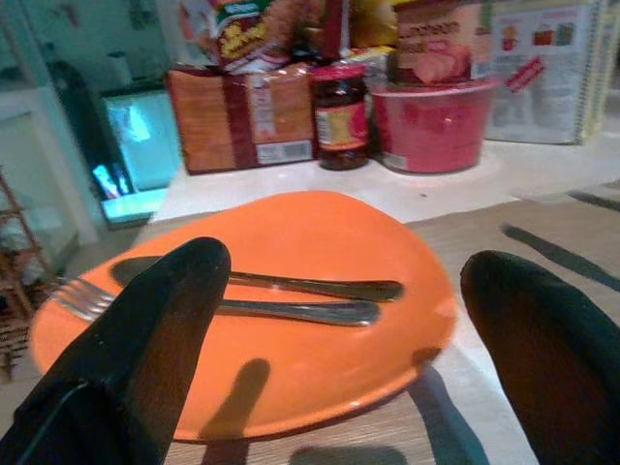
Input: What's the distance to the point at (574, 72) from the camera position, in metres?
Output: 0.396 m
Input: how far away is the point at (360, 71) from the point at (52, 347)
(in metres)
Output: 0.363 m
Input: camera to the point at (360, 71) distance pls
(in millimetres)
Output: 413 mm
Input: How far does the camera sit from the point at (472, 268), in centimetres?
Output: 9.8 cm
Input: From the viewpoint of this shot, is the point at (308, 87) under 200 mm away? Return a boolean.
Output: false
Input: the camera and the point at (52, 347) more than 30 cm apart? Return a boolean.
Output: false
